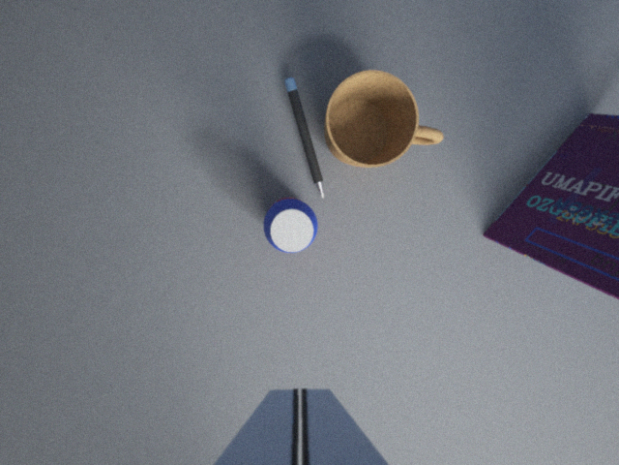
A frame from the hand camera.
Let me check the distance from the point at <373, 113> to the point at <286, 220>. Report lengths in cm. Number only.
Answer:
17.6
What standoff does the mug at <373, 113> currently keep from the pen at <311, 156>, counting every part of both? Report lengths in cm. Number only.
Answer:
1.3
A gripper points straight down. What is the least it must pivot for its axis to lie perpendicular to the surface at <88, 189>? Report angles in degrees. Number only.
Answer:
0
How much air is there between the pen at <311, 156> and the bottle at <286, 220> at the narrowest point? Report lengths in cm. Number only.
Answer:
1.9
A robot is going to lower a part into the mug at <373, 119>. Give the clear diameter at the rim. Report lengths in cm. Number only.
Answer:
7.5
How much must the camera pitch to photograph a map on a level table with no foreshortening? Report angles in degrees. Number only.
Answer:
8
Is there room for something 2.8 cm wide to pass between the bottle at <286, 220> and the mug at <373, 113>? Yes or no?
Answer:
Yes
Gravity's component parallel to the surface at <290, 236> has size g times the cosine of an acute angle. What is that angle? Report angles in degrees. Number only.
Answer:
90
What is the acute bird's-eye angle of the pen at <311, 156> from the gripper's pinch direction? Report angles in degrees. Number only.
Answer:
74
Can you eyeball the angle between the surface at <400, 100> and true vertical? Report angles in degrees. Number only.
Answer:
5
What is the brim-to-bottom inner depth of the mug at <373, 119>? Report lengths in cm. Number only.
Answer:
6.3
